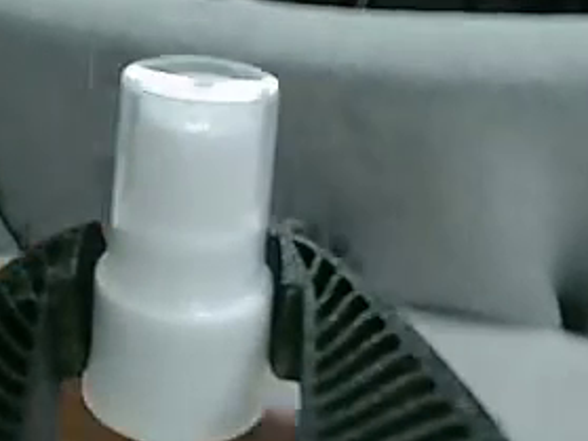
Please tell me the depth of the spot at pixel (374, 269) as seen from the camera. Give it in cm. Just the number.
54.3
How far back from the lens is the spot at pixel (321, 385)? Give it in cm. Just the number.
10.6
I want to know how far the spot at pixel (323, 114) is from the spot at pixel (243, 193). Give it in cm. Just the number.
36.4
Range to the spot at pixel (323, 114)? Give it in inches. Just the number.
19.2
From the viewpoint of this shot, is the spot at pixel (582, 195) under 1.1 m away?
Yes.
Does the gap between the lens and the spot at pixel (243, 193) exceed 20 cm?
No.
